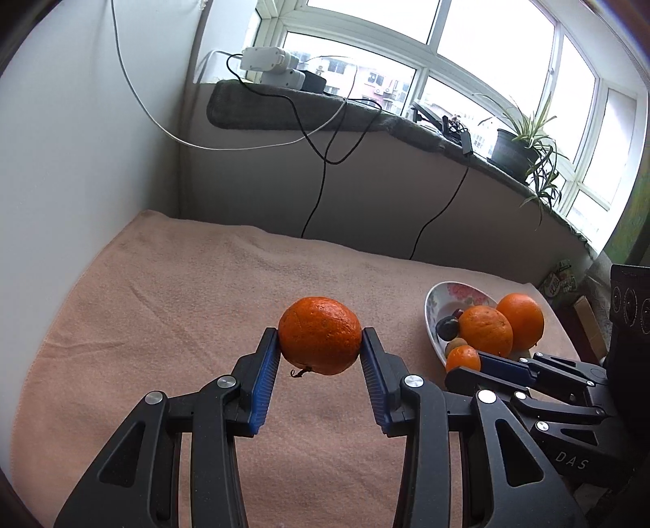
If the fingers spread to 20 millimetres, is the large orange mandarin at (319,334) narrow enough for them? Yes or no?
No
Is the large orange mandarin at a larger or smaller distance from the camera than the cloth at (174,299)? Say farther or closer.
Closer
Given the large orange mandarin, is the cloth at (174,299) left or right of it in the image?
Left
